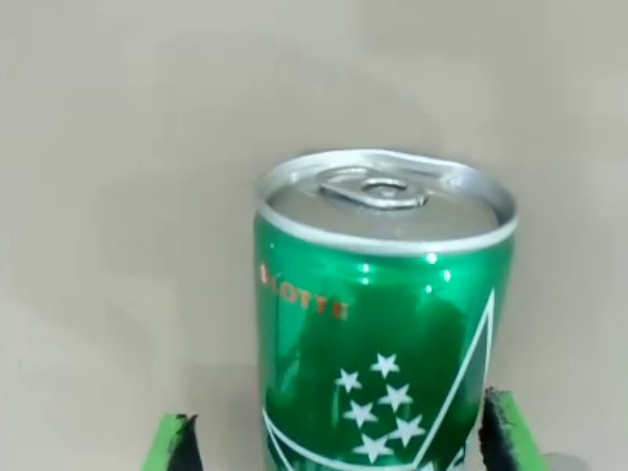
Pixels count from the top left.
- From the camera, how far is the green can near column 380, row 396? Roughly is fine.
- 4 inches
- Let me know whether the spot at column 412, row 167 is farther from the camera than 8 inches. (yes/no)
- No
- The spot at column 485, row 336 is how far from the camera? Roughly is fine.
- 4 inches
- Distance of the green can near column 380, row 396 relative to the spot at column 161, row 318? Roughly is fine.
- 3 inches
- distance the spot at column 570, row 11 and the spot at column 412, row 167
Roughly is fine.
- 2 inches
- nearer the camera? the spot at column 161, row 318 or the spot at column 518, row 40
- The spot at column 518, row 40
- how far away is the spot at column 570, row 11 from the camera in this shot
Roughly is fine.
- 4 inches
